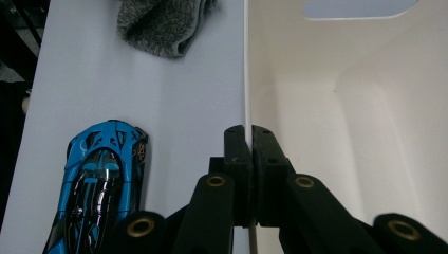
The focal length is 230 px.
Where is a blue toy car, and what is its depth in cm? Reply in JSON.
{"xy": [106, 150], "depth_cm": 21.0}
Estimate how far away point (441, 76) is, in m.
0.190
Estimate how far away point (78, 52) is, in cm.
27.2
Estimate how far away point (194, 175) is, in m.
0.226
